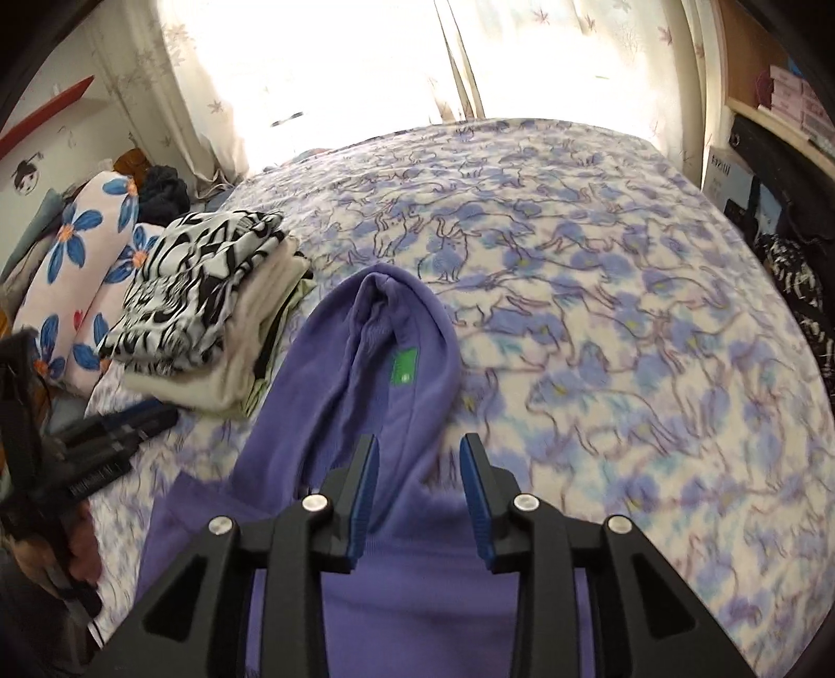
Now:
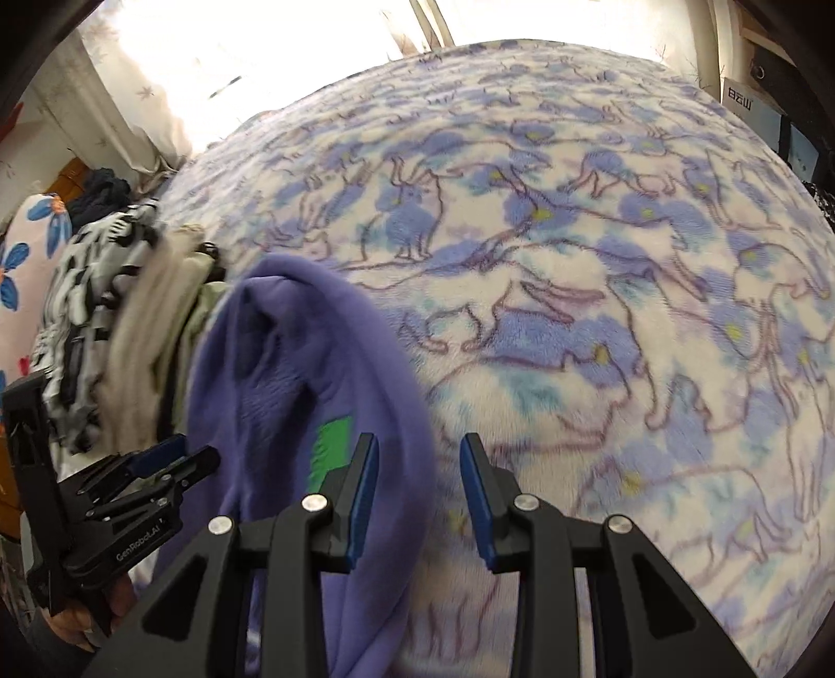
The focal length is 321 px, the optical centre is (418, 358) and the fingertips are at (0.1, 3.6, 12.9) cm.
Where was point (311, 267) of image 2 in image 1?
[406, 273]
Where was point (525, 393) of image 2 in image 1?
[504, 345]
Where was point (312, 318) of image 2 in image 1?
[402, 300]
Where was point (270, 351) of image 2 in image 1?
[377, 312]
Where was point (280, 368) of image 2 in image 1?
[381, 322]
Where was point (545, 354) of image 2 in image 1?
[515, 329]
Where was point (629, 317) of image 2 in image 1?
[562, 314]
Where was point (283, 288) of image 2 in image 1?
[390, 281]
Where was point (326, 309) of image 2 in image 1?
[411, 297]
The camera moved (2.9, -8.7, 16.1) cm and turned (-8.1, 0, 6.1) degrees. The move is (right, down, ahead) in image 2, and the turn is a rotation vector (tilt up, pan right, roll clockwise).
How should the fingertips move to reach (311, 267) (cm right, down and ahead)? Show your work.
Match in image 1: (406, 273)
Lens distortion: small
With the camera's turn undone = (406, 273) rotated by (8.1, 0, -6.1) degrees = (394, 224)
Disparity in x = 394 - 311 = 83 px
Pixels from centre = 394 - 418 = -24 px
Depth = (focal length * move right - pixels from centre * move ahead) / disparity = (321 * 2.9 - (-24) * 16.1) / 83 = (930.9 - (-386.4)) / 83 = 1317.3 / 83 = 15.9 cm
Right of the camera ~ -5.7 cm
Down from the camera ~ -4.9 cm
From the fingertips = (right, down, depth) - fingertips = (-5.7, -4.9, 15.9) - (0.1, 3.6, 12.9) = (-5.8, -8.5, 3.0) cm
Between the fingers? no
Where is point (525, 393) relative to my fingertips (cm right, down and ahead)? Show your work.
Match in image 1: (504, 345)
Lens distortion: small
With the camera's turn undone = (504, 345) rotated by (8.1, 0, -6.1) degrees = (501, 290)
Disparity in y = 290 - 393 = -103 px
Pixels from centre = 290 - 358 = -68 px
Depth = (focal length * move down - pixels from centre * move ahead) / disparity = (321 * (-8.7) - (-68) * 16.1) / (-103) = (-2792.7 - (-1094.8)) / (-103) = -1697.9 / (-103) = 16.5 cm
Right of the camera ~ 5.7 cm
Down from the camera ~ 1.9 cm
From the fingertips = (right, down, depth) - fingertips = (5.7, 1.9, 16.5) - (0.1, 3.6, 12.9) = (5.6, -1.7, 3.6) cm
Between the fingers? no
